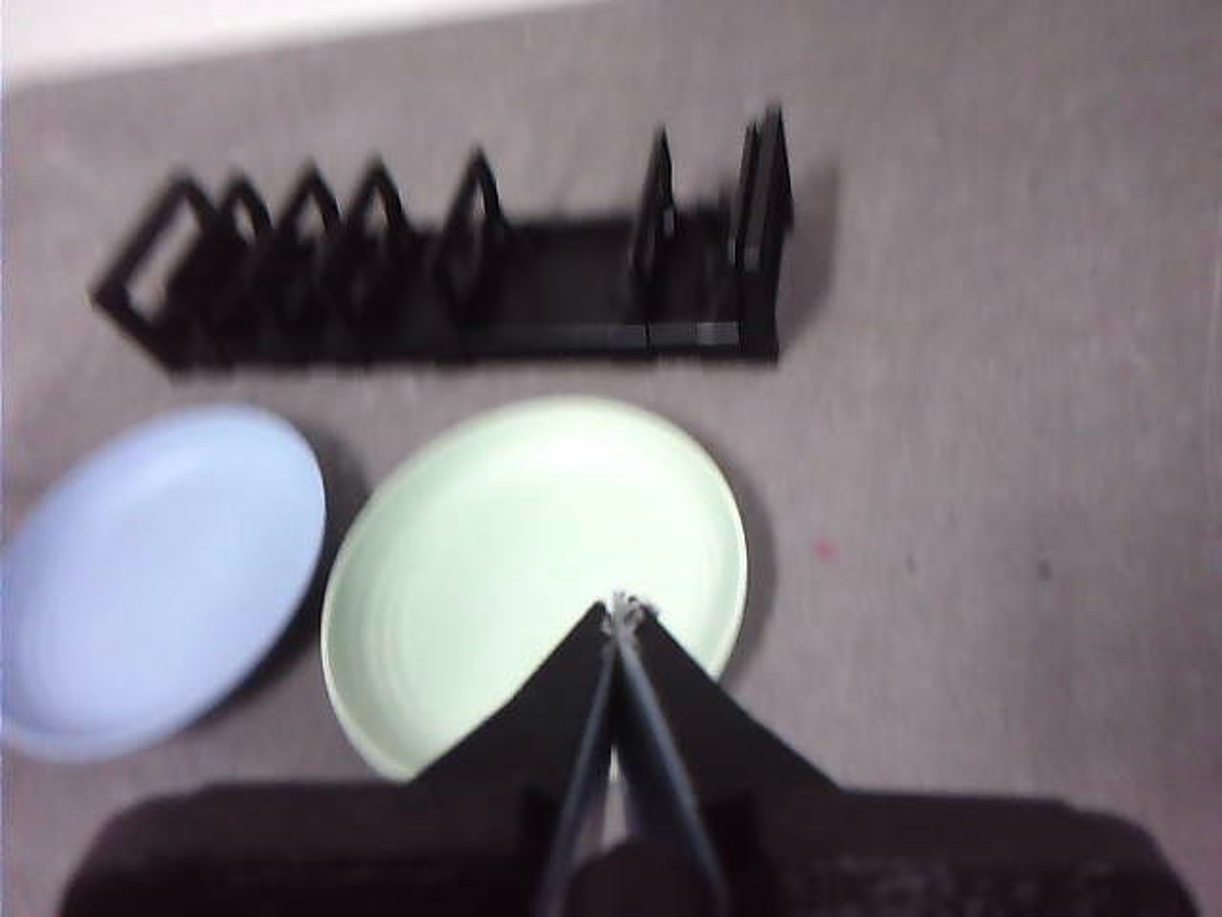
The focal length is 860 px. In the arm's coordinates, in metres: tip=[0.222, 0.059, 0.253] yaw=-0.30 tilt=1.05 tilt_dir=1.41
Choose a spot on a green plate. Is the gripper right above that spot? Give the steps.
Green plate: at (537, 562)
Going straight down, the gripper lands: below the picture
Offset right in the picture ≈ -0.099 m
Offset up in the picture ≈ 0.164 m
Picture right, in the arm's axes = (cos(yaw), sin(yaw)) = (cos(-0.30), sin(-0.30)) = (0.955, -0.296)
Picture up, in the arm's axes = (-sin(yaw), cos(yaw)) = (0.296, 0.955)
Move = offset right * picture right + offset up * picture up = -0.099 * (0.955, -0.296) + 0.164 * (0.296, 0.955) = (-0.046, 0.186) m
New position = tip + move = (0.222, 0.059) + (-0.046, 0.186) = (0.176, 0.245) m
Distance to move = sqrt((-0.046)^2 + 0.186^2) = 0.192 m
Lined up (within 0.02 m)? 0.192 >= 0.02, so no
